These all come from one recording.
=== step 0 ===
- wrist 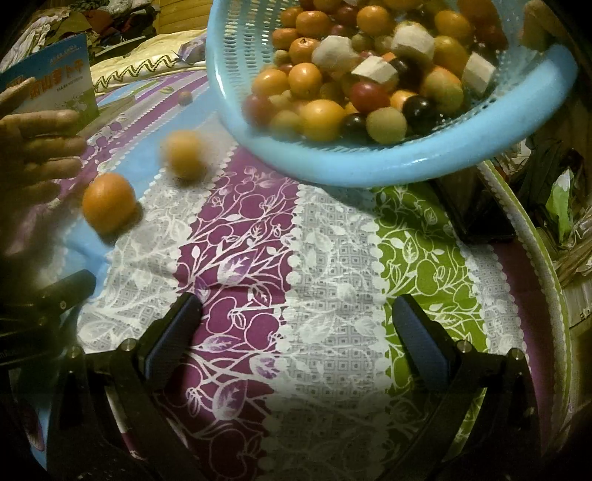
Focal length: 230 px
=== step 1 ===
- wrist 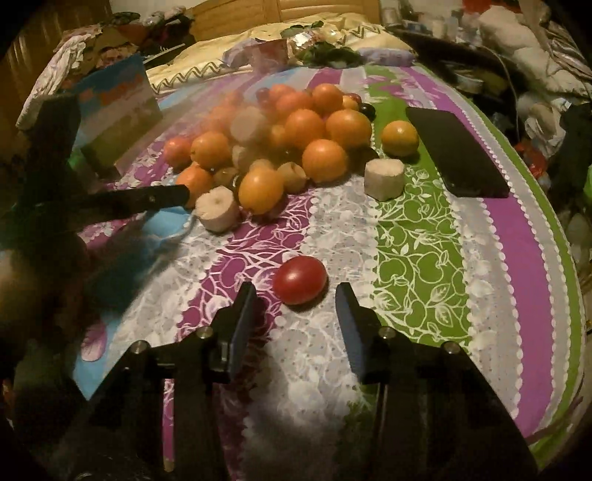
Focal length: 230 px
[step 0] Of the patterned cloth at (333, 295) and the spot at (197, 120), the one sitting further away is the spot at (197, 120).
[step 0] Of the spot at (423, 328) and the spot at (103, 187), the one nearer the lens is the spot at (423, 328).
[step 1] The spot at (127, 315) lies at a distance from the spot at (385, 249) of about 194 millimetres.
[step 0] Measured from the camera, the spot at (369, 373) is 81 millimetres away.
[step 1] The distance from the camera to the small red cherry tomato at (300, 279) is 114 millimetres.
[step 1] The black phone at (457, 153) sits 174 millimetres from the camera.
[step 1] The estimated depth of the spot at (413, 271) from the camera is 124 millimetres.
